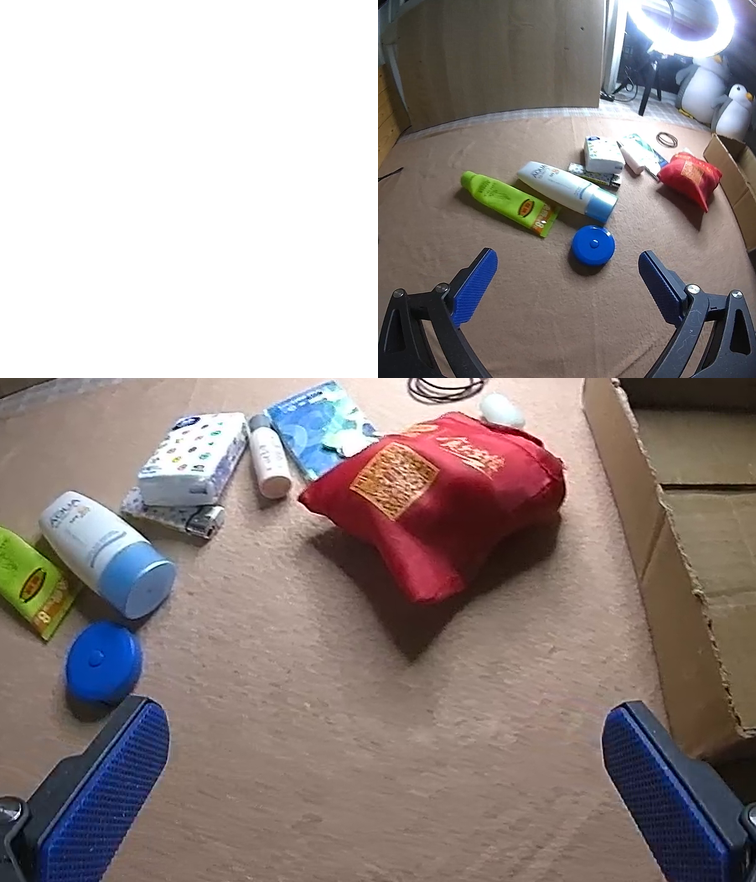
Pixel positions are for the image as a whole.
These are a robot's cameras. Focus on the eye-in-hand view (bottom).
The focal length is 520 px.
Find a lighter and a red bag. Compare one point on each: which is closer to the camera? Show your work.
Lighter: at (205, 522), depth ~ 30.8 cm
Red bag: at (435, 500), depth ~ 25.1 cm
Compare the depths: 25.1 < 30.8
Closer: red bag
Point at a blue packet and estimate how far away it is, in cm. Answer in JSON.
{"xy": [319, 425], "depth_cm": 34.7}
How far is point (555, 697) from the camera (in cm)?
22.9
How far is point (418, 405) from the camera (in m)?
0.36
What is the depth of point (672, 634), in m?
0.21
